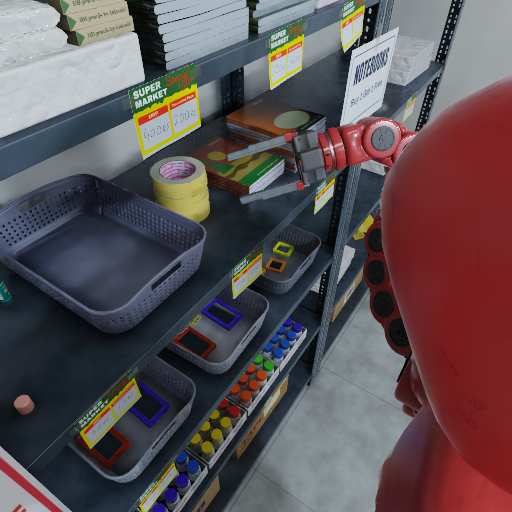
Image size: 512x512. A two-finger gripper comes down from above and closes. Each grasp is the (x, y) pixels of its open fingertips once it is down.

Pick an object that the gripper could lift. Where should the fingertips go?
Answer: [[11, 417], [40, 396]]

